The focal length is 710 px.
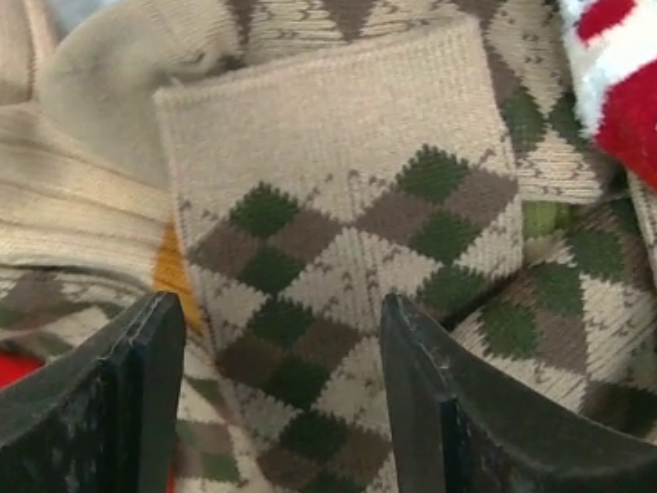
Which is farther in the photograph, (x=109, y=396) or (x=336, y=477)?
(x=336, y=477)

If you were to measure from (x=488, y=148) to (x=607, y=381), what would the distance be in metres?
0.060

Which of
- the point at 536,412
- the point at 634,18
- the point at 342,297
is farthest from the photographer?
the point at 342,297

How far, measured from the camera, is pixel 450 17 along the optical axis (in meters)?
0.155

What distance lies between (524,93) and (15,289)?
4.94 inches

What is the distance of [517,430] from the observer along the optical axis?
0.078m

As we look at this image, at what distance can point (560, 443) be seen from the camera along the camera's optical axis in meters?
0.072

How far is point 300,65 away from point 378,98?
18 mm

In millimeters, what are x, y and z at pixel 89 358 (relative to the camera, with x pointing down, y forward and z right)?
(17, 105, -36)

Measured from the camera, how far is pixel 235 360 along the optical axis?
6.33 inches

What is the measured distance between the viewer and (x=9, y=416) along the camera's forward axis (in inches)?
3.28

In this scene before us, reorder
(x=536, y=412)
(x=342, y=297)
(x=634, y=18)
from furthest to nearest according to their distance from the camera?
1. (x=342, y=297)
2. (x=634, y=18)
3. (x=536, y=412)

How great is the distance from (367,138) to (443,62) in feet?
0.073

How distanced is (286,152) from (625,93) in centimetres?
7.0

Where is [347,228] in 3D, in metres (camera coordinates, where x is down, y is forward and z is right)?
(-0.004, 0.158, 0.004)

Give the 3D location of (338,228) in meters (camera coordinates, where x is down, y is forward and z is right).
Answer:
(-0.004, 0.158, 0.002)

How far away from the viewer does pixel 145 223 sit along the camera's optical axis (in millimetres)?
170

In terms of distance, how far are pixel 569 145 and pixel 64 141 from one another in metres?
0.115

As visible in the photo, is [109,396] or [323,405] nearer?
[109,396]

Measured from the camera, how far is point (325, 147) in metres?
0.152

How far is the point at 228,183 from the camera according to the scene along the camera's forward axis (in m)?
0.152

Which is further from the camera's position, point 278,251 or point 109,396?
point 278,251

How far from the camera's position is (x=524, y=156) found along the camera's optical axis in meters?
0.157
